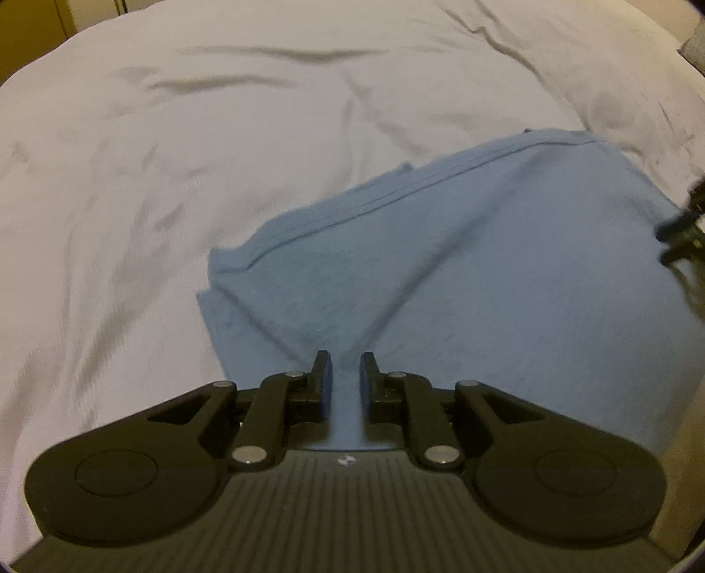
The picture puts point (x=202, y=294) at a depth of one hundred eighty millimetres.
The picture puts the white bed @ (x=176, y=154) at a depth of two hundred twenty-nine millimetres.
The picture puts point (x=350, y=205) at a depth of one hundred ninety-six millimetres.
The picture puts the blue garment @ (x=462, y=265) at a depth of one hundred ninety-seven millimetres.
